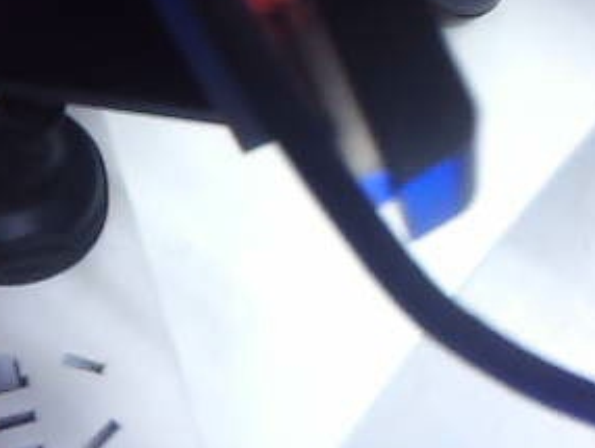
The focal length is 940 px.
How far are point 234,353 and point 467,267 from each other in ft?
0.218

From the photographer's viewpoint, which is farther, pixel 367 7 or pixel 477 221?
pixel 477 221

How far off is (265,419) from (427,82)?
0.124 metres

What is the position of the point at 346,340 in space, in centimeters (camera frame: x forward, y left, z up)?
(22.3, -1.1, -2.7)

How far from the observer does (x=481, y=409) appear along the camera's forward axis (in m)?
0.282

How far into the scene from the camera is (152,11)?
124 millimetres

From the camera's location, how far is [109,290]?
18.6 cm

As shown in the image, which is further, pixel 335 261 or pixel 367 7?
pixel 335 261

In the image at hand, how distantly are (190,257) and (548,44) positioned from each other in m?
0.130

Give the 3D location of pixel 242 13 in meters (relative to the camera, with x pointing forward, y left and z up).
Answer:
(0.095, 0.006, 0.021)

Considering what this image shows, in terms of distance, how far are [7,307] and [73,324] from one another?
1.3 centimetres

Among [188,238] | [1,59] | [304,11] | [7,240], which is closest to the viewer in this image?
[304,11]

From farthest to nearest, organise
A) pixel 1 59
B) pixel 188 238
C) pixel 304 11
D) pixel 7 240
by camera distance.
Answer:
pixel 188 238, pixel 7 240, pixel 1 59, pixel 304 11

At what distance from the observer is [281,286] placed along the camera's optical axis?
0.728 ft

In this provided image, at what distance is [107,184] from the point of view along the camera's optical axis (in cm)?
19.4

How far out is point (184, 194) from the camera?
8.79 inches

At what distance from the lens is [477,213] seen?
250 millimetres

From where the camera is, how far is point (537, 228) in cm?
31.8

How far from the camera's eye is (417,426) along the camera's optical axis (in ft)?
0.896

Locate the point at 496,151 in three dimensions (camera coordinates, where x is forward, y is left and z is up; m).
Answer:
(0.260, -0.053, 0.020)

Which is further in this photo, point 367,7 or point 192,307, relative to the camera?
point 192,307

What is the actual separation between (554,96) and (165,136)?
0.114 meters

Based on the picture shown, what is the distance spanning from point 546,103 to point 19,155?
159 millimetres
